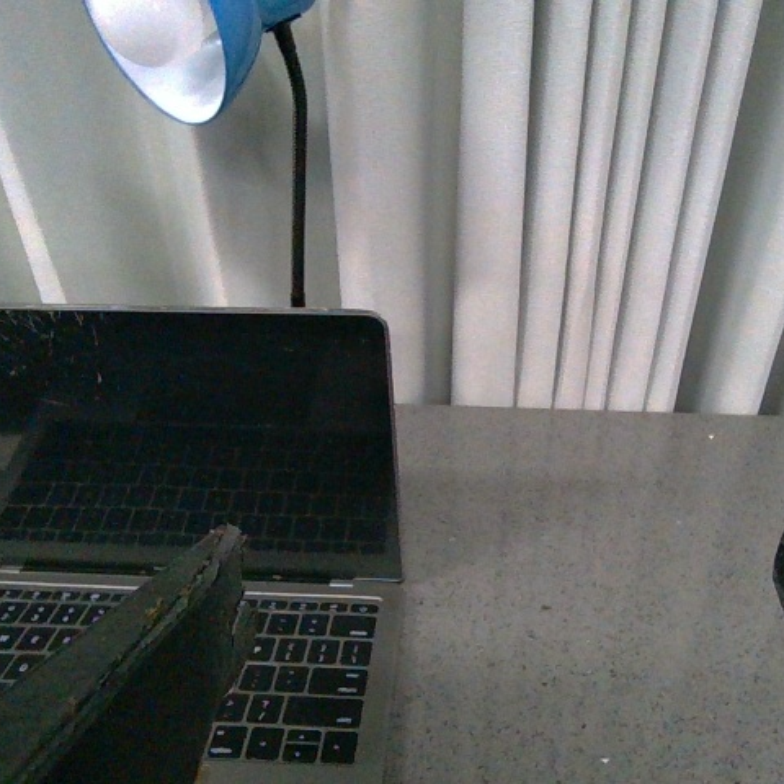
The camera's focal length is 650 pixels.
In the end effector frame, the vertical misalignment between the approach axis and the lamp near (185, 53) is 0.058 meters up.
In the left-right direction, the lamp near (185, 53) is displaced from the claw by 0.151 meters left.
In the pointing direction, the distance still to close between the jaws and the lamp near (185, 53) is 0.324 meters.
